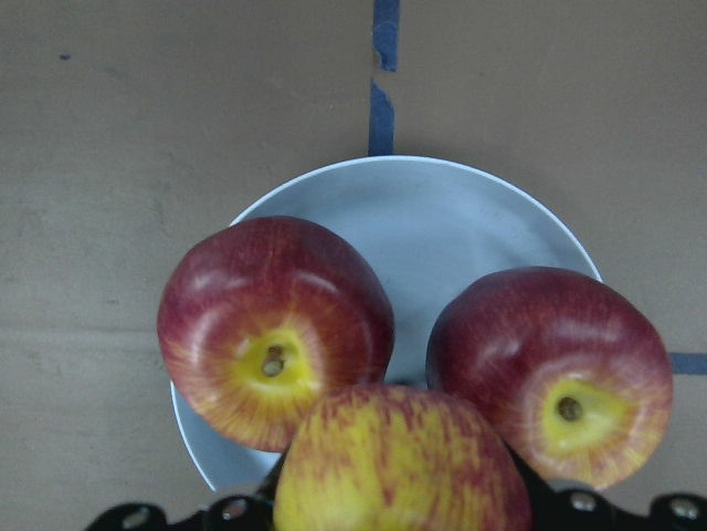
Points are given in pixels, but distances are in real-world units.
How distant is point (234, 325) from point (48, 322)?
0.126 metres

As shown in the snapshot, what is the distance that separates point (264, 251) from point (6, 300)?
145 millimetres

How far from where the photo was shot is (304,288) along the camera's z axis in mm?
152

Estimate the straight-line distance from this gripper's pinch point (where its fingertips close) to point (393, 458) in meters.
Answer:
0.059

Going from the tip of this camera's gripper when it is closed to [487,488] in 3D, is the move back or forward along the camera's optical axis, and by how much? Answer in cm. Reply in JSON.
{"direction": "back", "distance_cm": 5.5}

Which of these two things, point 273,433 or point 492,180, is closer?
point 273,433

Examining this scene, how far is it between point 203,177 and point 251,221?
5.5 centimetres

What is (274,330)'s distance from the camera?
0.154 m

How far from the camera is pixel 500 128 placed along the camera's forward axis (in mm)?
208

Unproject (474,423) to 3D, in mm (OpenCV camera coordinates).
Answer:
(28, 36, 120)

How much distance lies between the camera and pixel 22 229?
21.9cm

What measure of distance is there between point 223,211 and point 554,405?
14.6 centimetres

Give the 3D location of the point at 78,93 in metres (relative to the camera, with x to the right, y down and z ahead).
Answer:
(-0.111, -0.070, 0.206)

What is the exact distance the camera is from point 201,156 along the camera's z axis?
21.1 cm

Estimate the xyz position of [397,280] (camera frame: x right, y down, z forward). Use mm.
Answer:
(18, 6, 217)

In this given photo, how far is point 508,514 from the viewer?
0.343 ft

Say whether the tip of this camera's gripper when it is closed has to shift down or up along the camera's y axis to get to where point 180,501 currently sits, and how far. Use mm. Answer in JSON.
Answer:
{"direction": "down", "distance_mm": 56}

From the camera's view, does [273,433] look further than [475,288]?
No

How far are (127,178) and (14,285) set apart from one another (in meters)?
0.072

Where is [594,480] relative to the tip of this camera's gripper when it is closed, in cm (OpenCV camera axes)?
(6.3, 0.9, 0.1)

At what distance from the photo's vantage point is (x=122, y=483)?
0.246 m

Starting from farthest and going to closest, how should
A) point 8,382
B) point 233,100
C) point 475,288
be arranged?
point 8,382
point 233,100
point 475,288

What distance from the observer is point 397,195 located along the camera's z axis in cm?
20.2

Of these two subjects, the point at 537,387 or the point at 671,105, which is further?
the point at 671,105

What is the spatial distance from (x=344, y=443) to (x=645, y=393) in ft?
0.336

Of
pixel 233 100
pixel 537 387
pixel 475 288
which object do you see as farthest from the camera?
pixel 233 100

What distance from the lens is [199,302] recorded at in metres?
0.153
